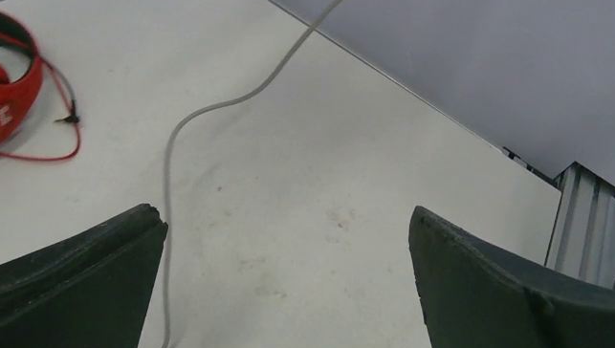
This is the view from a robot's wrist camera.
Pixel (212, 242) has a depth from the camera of 38.9 cm.
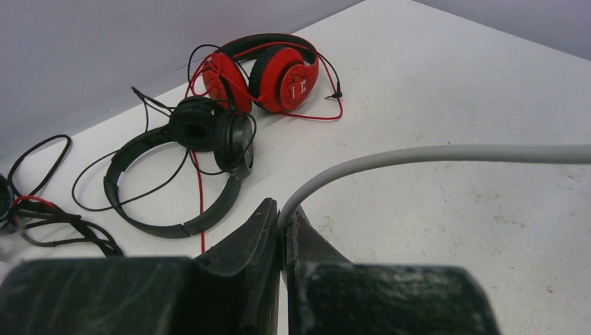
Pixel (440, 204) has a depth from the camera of 32.7 cm.
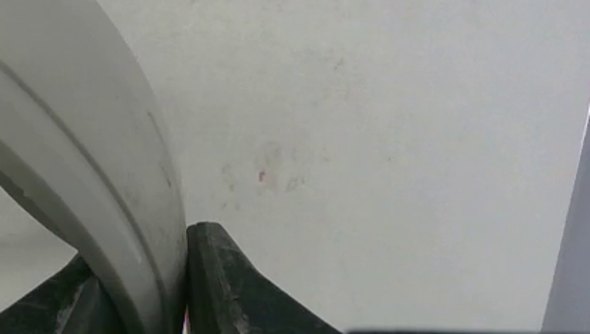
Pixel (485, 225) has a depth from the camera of 44.2 cm.
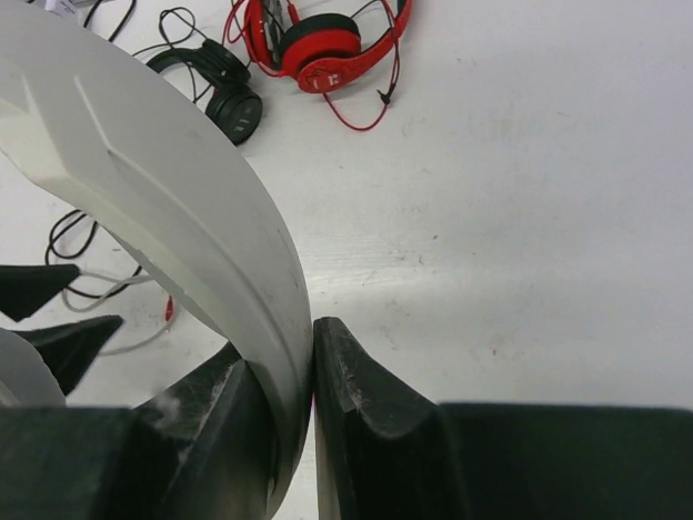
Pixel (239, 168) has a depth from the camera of 10.5 cm.
